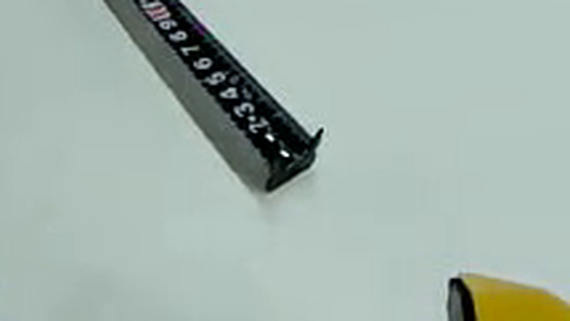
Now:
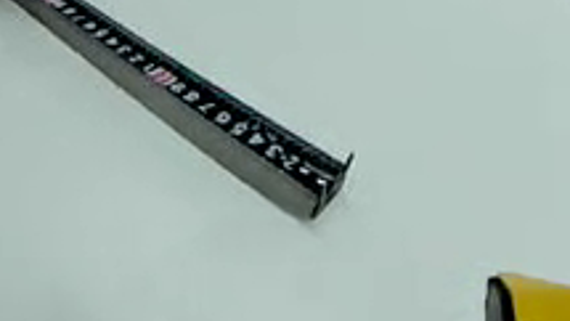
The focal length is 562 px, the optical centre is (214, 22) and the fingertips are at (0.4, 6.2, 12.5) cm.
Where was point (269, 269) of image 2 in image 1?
[203, 236]
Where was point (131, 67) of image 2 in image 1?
out of view
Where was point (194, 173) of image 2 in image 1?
[163, 119]
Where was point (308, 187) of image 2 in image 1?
[267, 156]
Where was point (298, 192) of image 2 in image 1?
[257, 160]
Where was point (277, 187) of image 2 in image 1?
[238, 150]
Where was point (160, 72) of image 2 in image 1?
[156, 6]
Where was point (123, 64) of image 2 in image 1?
out of view
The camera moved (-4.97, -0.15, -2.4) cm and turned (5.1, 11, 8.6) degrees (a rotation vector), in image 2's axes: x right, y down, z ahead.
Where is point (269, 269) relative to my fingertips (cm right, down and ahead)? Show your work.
Match in image 1: (203, 236)
Lens distortion: significant, but it mostly cancels in the depth
Without the rotation = (203, 236) rotated by (-5.1, -11, -8.6) degrees = (129, 307)
Shift in x = 129 - 269 = -140 px
Pixels from centre = 129 - 214 = -85 px
Depth = (focal length * move right - pixels from centre * move ahead) / shift = (562 * (-4.97) - (-85) * (-2.4)) / (-140) = (-2793.14 - 204) / (-140) = -2997.14 / (-140) = 21.4 cm
Right of the camera: about 2.3 cm
Down from the camera: about 10.1 cm
From the fingertips = (right, down, depth) - fingertips = (2.3, 10.1, 21.4) - (0.4, 6.2, 12.5) = (1.9, 3.9, 8.9) cm
If I closed now, would that point be between the fingertips? no
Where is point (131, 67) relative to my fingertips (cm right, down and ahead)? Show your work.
Match in image 1: out of view, so can't triangulate
Estimated depth: about 28.1 cm
Right of the camera = (x - centre x) * depth / focal length = (131 - 214) * 28.1 / 562 = -4.2 cm
Down from the camera = (y - centre y) * depth / focal length = (67 - 22) * 28.1 / 562 = 2.2 cm
From the fingertips = (right, down, depth) - fingertips = (-4.2, 2.2, 28.1) - (0.4, 6.2, 12.5) = (-4.6, -4.0, 15.6) cm
If I closed now, would that point be between the fingertips? no
